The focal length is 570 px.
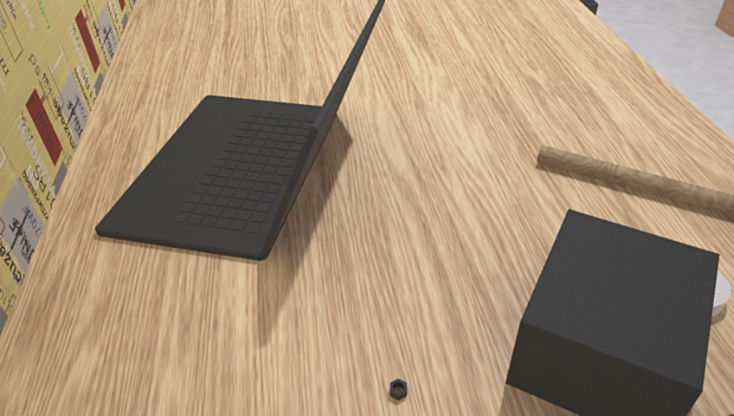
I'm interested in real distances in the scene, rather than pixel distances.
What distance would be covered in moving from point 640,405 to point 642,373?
0.134ft

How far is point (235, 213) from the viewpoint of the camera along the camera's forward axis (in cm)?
71.9

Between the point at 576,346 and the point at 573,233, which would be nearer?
the point at 576,346

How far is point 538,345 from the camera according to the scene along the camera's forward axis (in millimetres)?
489

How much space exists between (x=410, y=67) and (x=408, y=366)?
61.4 cm

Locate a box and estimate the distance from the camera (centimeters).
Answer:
[616,322], 47.8 centimeters

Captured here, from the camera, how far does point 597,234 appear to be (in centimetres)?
55.7

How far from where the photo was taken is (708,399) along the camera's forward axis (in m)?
0.53

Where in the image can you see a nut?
(398, 384)

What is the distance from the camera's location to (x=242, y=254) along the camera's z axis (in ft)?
2.20

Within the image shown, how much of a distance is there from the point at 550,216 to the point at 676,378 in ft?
1.00

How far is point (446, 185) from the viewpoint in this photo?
77.1 cm

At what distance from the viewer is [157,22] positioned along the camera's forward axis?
3.927ft

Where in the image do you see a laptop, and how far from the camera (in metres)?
(230,172), 0.782 metres

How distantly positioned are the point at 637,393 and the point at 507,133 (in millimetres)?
472

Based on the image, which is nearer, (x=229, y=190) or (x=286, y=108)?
(x=229, y=190)

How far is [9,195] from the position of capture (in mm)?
654

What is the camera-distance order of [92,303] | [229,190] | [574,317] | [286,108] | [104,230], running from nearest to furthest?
[574,317]
[92,303]
[104,230]
[229,190]
[286,108]

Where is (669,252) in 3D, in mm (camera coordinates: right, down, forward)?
(283, 42, 537)

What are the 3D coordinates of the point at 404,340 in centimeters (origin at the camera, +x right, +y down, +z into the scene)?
(3.8, 13.5, 58.6)
